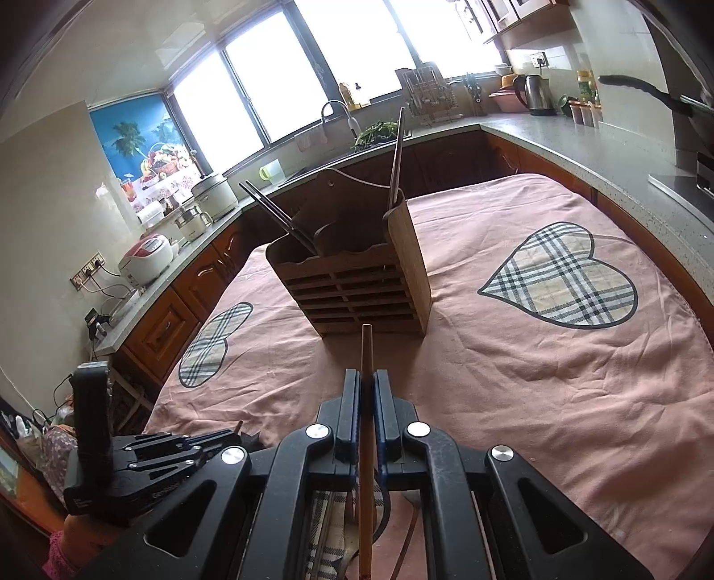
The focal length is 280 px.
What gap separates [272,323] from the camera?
42.3 centimetres

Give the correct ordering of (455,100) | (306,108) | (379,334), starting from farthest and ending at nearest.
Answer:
1. (306,108)
2. (455,100)
3. (379,334)

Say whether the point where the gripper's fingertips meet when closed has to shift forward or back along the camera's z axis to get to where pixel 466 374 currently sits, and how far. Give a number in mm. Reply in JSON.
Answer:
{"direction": "forward", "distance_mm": 105}

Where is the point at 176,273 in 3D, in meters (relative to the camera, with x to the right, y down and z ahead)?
(-0.853, -0.151, 1.043)

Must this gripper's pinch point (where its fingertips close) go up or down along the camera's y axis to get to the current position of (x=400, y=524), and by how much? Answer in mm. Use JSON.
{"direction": "down", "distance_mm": 126}

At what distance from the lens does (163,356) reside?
3.017ft

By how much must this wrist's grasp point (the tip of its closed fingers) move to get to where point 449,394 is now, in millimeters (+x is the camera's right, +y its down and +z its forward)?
(75, 41, 96)

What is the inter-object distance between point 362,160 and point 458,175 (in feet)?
1.60

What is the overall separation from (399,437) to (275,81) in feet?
7.91

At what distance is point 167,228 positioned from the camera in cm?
140.5

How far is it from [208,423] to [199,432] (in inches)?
0.83

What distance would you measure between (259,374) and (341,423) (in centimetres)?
29.6

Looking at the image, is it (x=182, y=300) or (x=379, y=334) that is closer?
(x=379, y=334)

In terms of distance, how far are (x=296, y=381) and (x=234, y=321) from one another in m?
0.25

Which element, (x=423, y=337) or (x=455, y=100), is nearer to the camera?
(x=423, y=337)

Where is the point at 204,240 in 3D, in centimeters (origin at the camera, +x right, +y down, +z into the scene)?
(-83.9, -34.7, 125.2)

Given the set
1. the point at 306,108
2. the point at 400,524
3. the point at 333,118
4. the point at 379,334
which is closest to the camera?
the point at 400,524

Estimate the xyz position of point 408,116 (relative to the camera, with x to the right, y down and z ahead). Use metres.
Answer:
(0.285, -1.176, 1.389)

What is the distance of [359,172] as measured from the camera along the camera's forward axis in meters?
1.28

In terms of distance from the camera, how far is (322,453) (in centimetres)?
7.5

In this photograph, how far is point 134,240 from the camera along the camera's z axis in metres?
1.24

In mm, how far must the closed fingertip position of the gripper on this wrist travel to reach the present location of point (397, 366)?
151

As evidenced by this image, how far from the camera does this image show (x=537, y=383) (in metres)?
0.19

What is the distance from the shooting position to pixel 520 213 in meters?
0.40

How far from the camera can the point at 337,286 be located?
28.4 centimetres

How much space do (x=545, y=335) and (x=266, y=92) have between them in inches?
94.41

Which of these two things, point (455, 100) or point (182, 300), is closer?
point (182, 300)
